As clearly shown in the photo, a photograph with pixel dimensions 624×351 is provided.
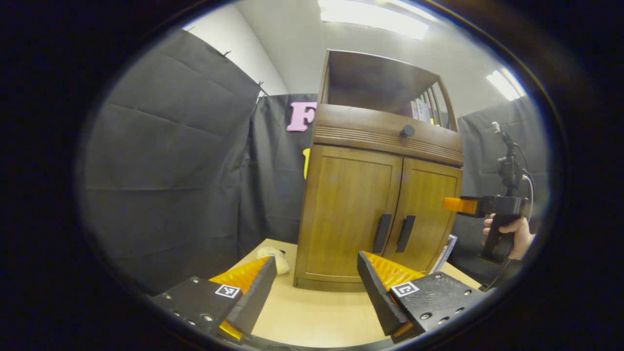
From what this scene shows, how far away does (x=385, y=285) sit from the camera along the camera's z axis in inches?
2.88

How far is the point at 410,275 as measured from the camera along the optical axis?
7.8cm

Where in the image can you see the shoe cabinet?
[378, 195]

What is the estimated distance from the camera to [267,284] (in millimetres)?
103

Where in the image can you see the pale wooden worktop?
(317,317)

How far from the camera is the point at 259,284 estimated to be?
3.36 inches

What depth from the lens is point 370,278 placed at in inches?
3.52

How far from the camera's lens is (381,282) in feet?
0.261
